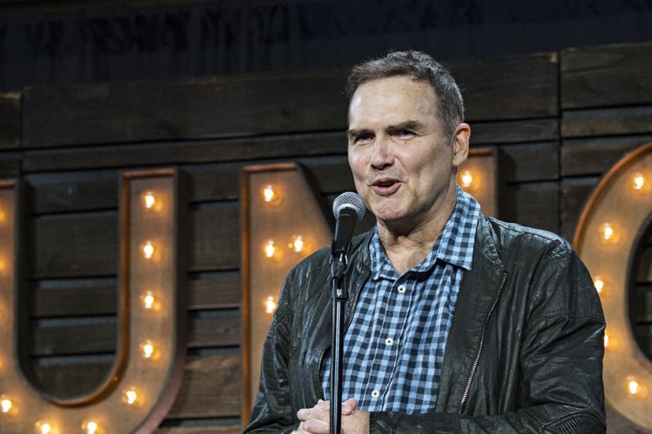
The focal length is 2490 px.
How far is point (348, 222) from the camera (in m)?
4.36
